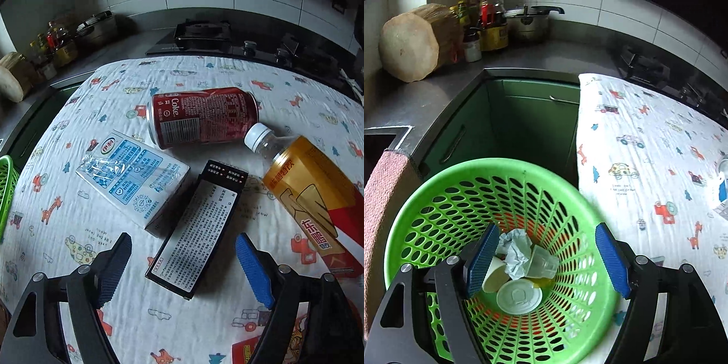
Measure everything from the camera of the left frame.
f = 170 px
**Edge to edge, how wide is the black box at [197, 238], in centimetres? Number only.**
3.9

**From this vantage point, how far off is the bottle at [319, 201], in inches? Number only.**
4.0

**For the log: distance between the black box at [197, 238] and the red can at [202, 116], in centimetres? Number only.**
10.9

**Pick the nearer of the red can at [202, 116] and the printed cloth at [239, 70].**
red can

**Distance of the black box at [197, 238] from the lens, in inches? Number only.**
5.5

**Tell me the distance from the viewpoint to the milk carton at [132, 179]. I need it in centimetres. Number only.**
14.4

